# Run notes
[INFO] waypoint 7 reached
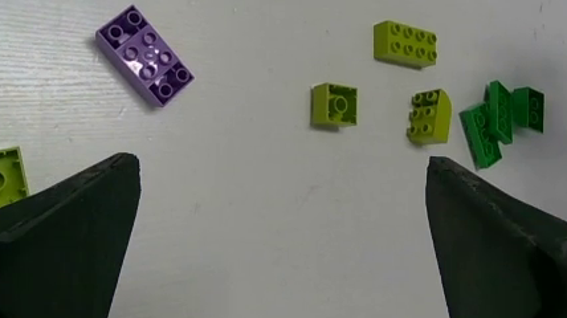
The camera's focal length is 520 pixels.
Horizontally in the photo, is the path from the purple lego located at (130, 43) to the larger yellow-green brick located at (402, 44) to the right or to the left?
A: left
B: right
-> B
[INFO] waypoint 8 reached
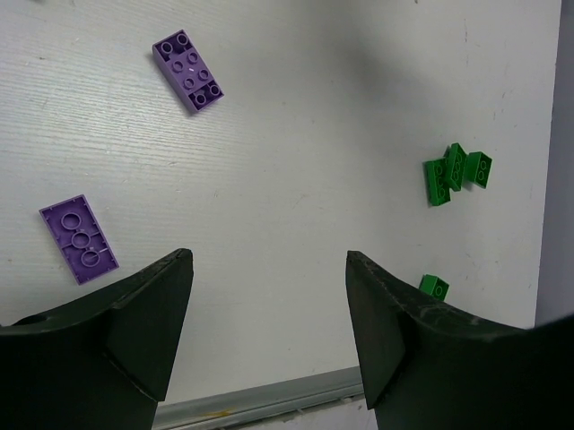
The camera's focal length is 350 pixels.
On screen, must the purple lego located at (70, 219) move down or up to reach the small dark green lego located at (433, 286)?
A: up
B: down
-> B
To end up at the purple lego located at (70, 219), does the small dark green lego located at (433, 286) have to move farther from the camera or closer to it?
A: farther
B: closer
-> B
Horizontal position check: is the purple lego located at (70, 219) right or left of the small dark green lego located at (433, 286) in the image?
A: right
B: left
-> B
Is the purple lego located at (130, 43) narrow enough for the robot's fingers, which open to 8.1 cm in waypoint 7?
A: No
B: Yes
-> B
